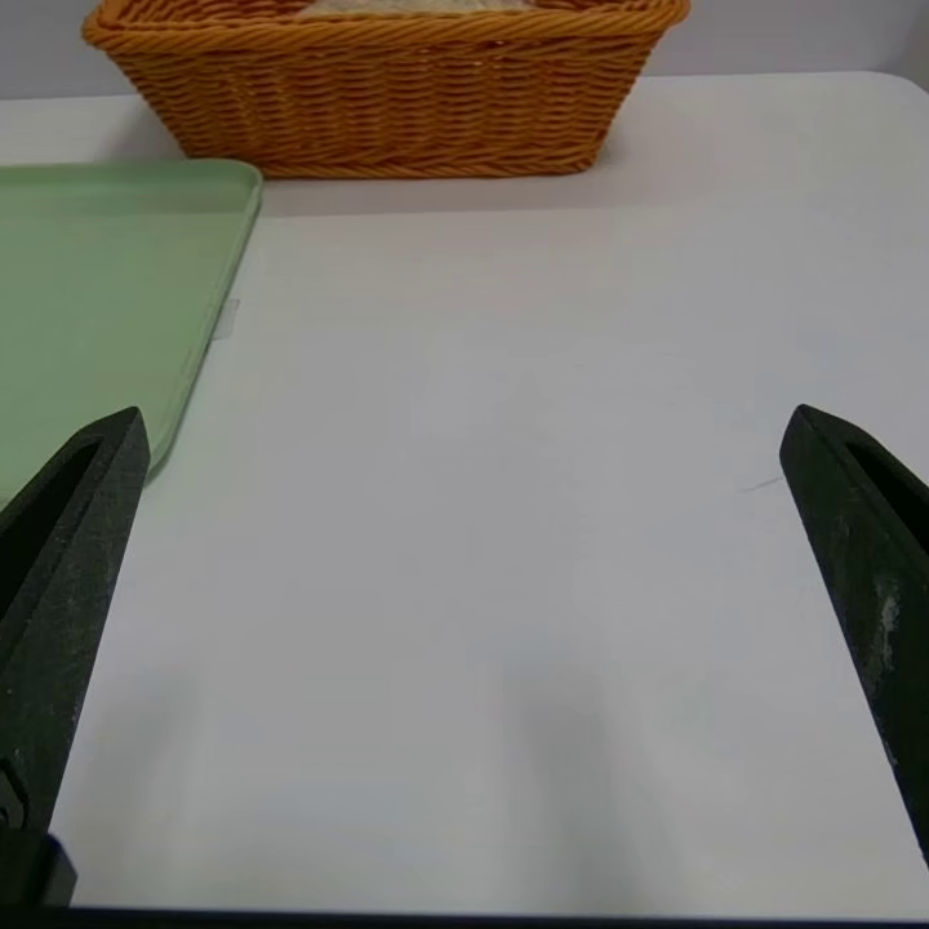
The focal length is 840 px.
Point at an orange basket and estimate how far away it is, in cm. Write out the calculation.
Position in the image: (358, 94)
Endpoints: (137, 89), (630, 89)
Size in the image = 630 − 137 = 493 px
Actual size ≈ 24.5 cm
Depth = focal length × actual size ÷ size in the image = 840 × 24.5 ÷ 493 = 41.7 cm
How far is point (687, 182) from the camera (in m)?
0.44
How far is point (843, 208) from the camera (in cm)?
41.2
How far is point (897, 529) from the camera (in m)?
0.09
